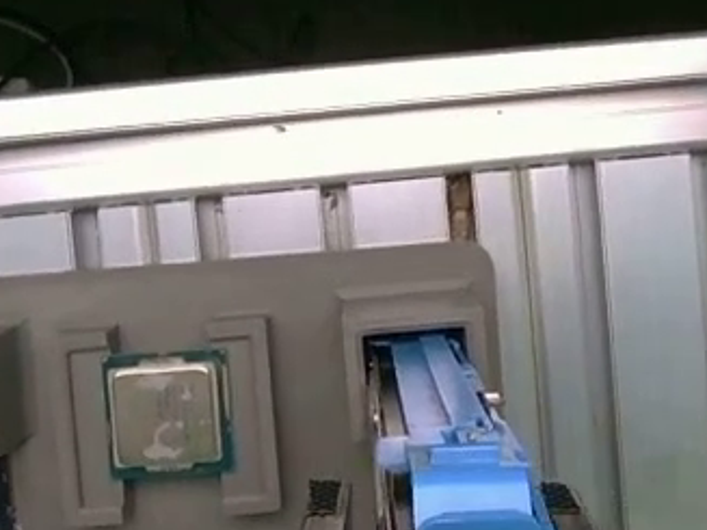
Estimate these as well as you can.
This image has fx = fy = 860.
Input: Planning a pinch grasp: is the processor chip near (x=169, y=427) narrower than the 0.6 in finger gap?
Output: No
